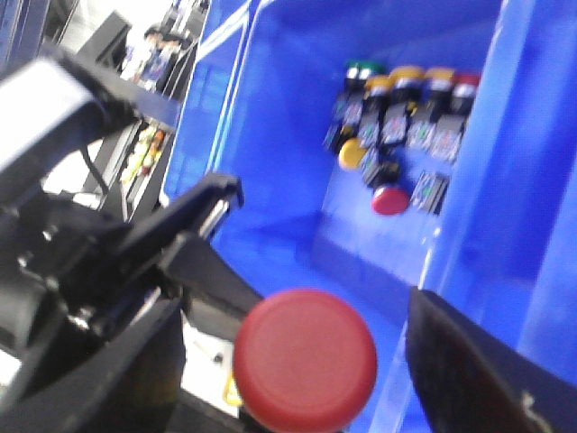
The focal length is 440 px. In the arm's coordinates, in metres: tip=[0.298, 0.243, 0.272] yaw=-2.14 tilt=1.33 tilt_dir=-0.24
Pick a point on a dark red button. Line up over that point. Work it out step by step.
Dark red button: pixel (305, 365)
Where the gripper would land: (297, 328)
Offset right in the image ≈ 0.006 m
Offset up in the image ≈ -0.014 m
Image right, in the arm's axes = (cos(yaw), sin(yaw)) = (cos(-2.14), sin(-2.14)) = (-0.539, -0.842)
Image up, in the arm's axes = (-sin(yaw), cos(yaw)) = (0.842, -0.539)
Move = offset right × image right + offset up × image up = 0.006 × (-0.539, -0.842) + (-0.014) × (0.842, -0.539) = (-0.015, 0.002) m
Goal = tip + move = (0.298, 0.243) + (-0.015, 0.002) = (0.283, 0.245) m
Length of the move = √((-0.015)² + 0.002²) = 0.015 m
Already lined up (within 0.02 m)? 0.015 < 0.02, so yes
